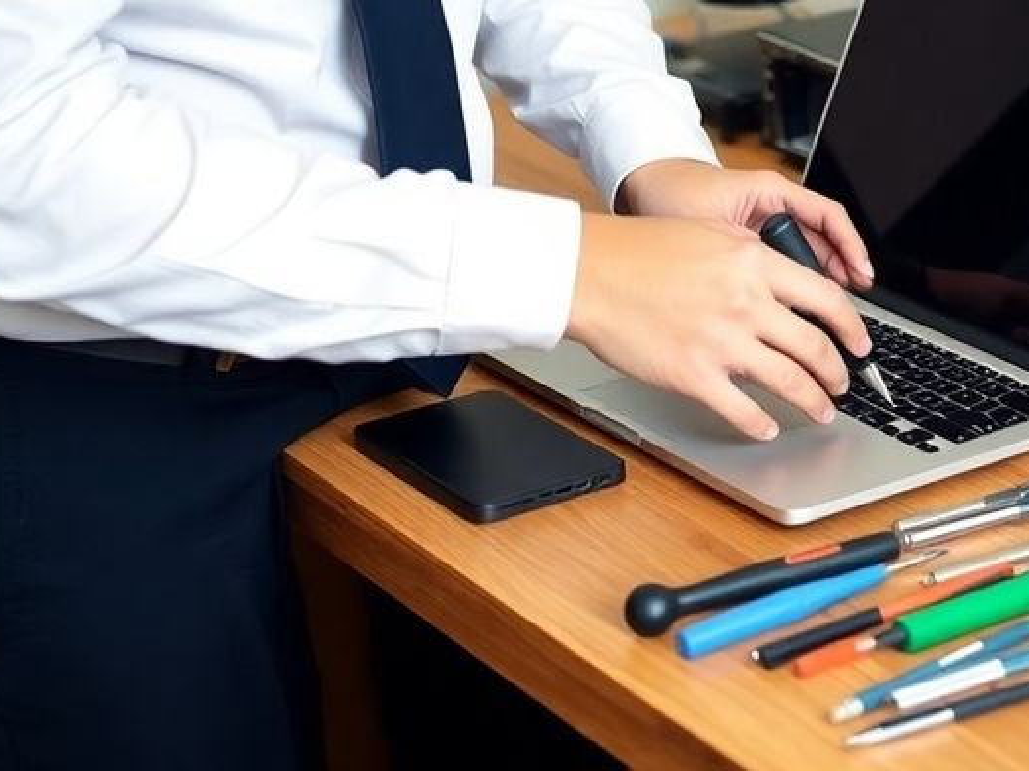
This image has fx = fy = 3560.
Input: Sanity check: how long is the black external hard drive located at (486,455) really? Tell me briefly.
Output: Roughly 14 centimetres.
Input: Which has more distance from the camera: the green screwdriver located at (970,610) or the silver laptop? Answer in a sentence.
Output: That's the silver laptop.
